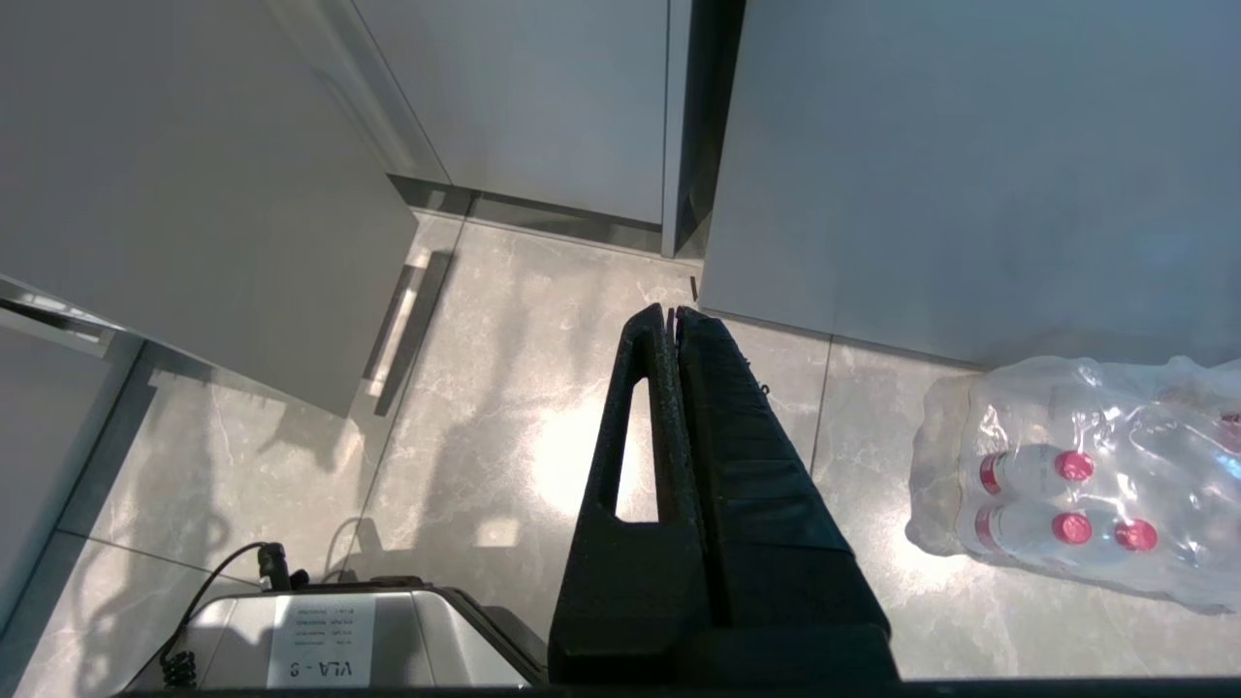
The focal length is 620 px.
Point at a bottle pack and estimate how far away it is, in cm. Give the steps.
Pixel: (1076, 485)
Opposite edges: (1073, 360), (1073, 580)
Apparent span = 580 - 360 = 220 px
True span ≈ 23.7 cm
Distance = focal length × true span / apparent span = 620 × 23.7 / 220 = 66.8 cm
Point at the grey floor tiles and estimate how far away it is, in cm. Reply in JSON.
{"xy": [503, 387], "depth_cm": 88.2}
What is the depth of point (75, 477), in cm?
84.6
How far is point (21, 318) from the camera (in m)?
0.726
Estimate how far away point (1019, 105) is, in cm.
41.4
